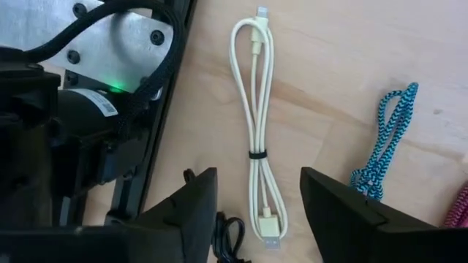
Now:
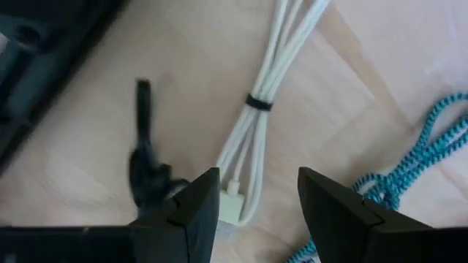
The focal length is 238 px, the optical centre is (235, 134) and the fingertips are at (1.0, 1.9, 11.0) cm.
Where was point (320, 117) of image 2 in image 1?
[302, 146]
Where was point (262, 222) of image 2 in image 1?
[300, 229]
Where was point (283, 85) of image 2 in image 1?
[267, 136]
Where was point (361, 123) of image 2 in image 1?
[333, 138]
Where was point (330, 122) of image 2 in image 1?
[311, 145]
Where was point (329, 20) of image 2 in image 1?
[276, 87]
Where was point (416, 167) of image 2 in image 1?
[385, 152]
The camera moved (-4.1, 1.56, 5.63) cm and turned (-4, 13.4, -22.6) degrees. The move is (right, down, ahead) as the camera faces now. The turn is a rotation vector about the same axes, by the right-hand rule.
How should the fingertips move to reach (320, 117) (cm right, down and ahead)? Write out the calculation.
Same point in image 1: (302, 146)
Lens distortion: small
With the camera's turn undone = (302, 146) rotated by (4, -13.4, 22.6) degrees = (240, 143)
Shift in x = 240 - 320 = -80 px
Pixels from centre = 240 - 235 = 5 px
Depth = (focal length · move right - pixels from centre · move ahead) / shift = (238 · (-4.1) - 5 · 5.63) / (-80) = (-975.8 - 28.15) / (-80) = -1003.95 / (-80) = 12.5 cm
Right of the camera = (x - centre x) · depth / focal length = (320 - 235) · 12.5 / 238 = 4.5 cm
Down from the camera = (y - centre y) · depth / focal length = (117 - 134) · 12.5 / 238 = -0.9 cm
Offset = (right, down, depth) - fingertips = (4.5, -0.9, 12.5) - (1.0, 1.9, 11.0) = (3.5, -2.8, 1.5) cm
Between the fingers? no
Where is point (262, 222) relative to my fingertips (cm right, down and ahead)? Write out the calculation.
Same point in image 1: (300, 229)
Lens distortion: small
With the camera's turn undone = (300, 229) rotated by (4, -13.4, 22.6) degrees = (207, 215)
Shift in x = 207 - 262 = -55 px
Pixels from centre = 207 - 235 = -28 px
Depth = (focal length · move right - pixels from centre · move ahead) / shift = (238 · (-4.1) - (-28) · 5.63) / (-55) = (-975.8 - (-157.64)) / (-55) = -818.16 / (-55) = 14.9 cm
Right of the camera = (x - centre x) · depth / focal length = (262 - 235) · 14.9 / 238 = 1.7 cm
Down from the camera = (y - centre y) · depth / focal length = (222 - 134) · 14.9 / 238 = 5.5 cm
Offset = (right, down, depth) - fingertips = (1.7, 5.5, 14.9) - (1.0, 1.9, 11.0) = (0.7, 3.6, 3.9) cm
Between the fingers? no
